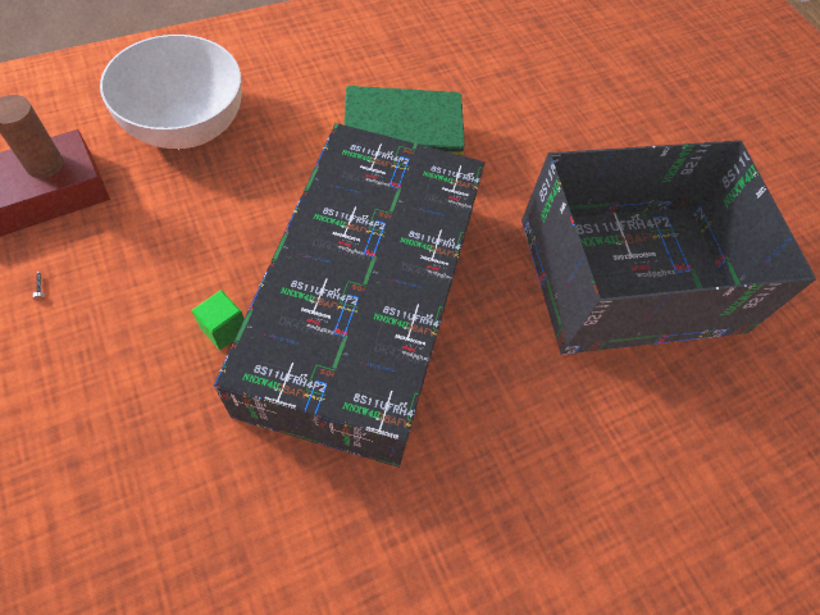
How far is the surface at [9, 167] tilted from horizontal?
0 degrees

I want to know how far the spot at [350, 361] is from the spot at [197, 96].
305 mm

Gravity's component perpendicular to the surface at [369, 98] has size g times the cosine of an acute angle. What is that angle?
0 degrees

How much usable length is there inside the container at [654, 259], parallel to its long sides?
145 mm

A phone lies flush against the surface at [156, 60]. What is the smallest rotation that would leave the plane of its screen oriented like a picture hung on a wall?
20 degrees

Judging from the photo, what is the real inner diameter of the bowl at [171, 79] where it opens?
101 mm

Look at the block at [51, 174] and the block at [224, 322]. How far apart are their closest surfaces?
137 mm

